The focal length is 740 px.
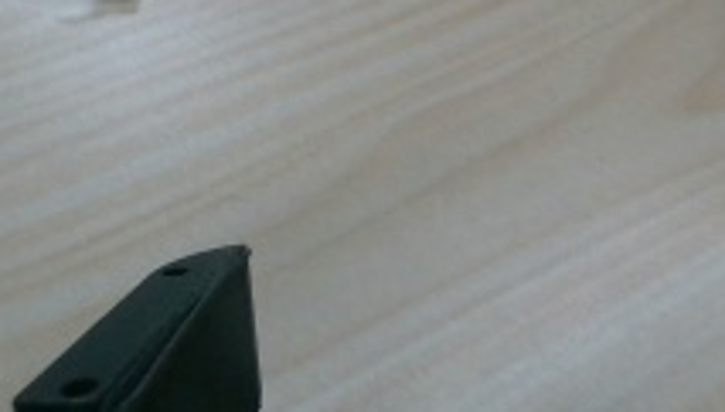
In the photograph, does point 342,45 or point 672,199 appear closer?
point 672,199

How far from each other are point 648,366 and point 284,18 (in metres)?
0.117

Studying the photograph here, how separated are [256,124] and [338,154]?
0.020 metres

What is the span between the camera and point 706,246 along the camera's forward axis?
141 millimetres

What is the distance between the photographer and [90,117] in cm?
16.9

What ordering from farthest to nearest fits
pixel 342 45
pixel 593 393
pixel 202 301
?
1. pixel 342 45
2. pixel 593 393
3. pixel 202 301

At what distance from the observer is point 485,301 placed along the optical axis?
0.451 ft

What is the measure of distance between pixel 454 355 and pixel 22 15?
13.2 centimetres

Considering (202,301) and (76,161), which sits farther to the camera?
(76,161)

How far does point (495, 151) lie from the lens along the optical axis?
0.158 m

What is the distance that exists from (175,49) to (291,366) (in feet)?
0.279

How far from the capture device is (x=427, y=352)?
0.133 meters

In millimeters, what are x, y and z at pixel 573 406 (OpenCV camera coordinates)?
(37, 35, 125)

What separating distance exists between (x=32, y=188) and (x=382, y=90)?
2.93 inches

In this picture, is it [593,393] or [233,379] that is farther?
[593,393]

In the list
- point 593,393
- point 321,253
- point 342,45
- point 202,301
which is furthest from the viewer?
point 342,45

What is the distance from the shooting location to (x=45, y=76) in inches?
6.96

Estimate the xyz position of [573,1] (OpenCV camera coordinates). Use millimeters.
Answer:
(54, -52, 184)

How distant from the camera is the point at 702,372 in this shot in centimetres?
12.6

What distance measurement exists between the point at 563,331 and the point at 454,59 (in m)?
0.073

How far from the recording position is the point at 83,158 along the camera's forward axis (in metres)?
0.163

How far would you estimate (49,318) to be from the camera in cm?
14.2

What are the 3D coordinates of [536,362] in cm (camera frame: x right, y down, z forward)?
(3.2, 2.8, 13.0)
